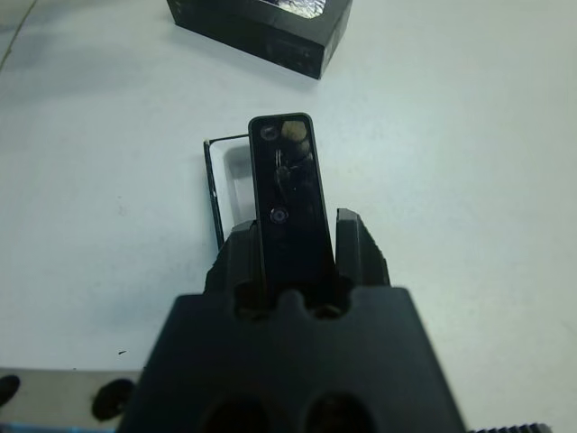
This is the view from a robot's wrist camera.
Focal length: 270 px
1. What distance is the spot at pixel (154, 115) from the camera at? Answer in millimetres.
About 166 millimetres
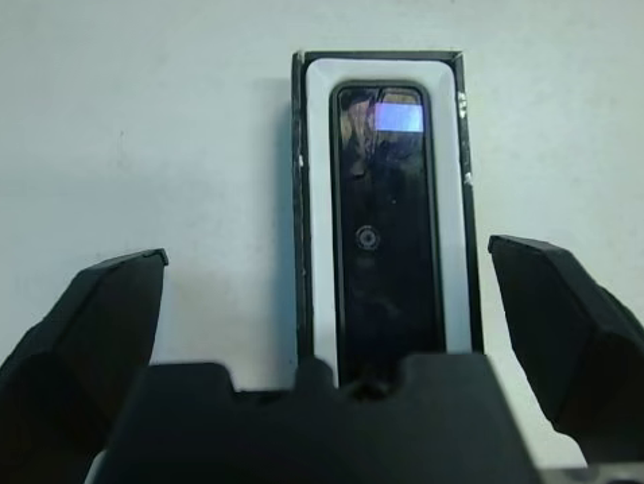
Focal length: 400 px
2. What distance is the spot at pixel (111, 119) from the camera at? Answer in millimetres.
About 130 millimetres
